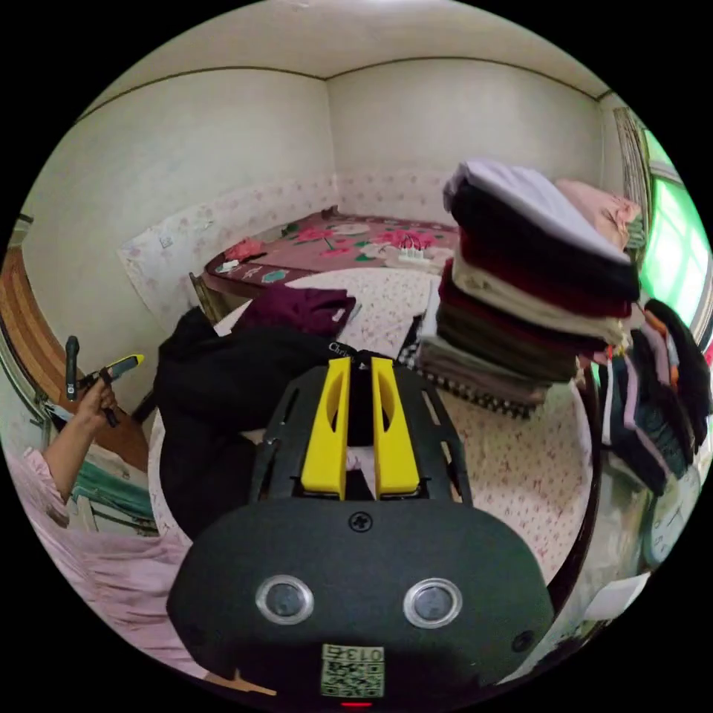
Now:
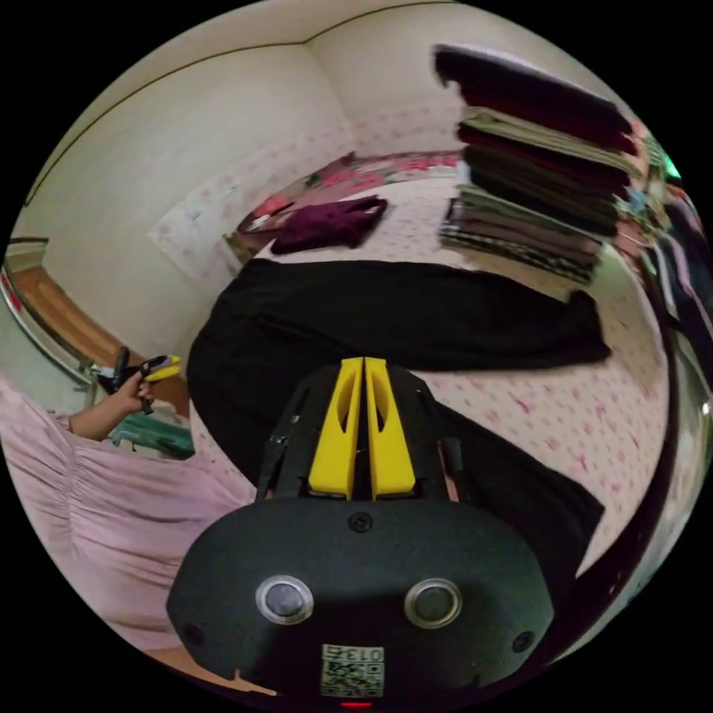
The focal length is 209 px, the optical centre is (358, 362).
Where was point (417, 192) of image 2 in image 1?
[385, 289]
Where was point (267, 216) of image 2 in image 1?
[237, 262]
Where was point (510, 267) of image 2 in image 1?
[455, 408]
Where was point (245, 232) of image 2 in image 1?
[212, 272]
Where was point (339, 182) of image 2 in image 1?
[314, 240]
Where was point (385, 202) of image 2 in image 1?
[352, 301]
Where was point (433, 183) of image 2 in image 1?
[402, 276]
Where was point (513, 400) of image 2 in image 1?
hidden
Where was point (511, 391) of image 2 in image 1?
hidden
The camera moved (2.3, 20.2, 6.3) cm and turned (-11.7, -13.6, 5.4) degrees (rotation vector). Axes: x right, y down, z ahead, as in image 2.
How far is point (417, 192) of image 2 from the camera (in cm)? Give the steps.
Same point in image 1: (385, 289)
Lens distortion: too large to triangulate
Depth by eye ~ 68.5 cm
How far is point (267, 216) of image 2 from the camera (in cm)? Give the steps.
Same point in image 1: (237, 262)
Lens distortion: too large to triangulate
Depth by eye ~ 158.6 cm
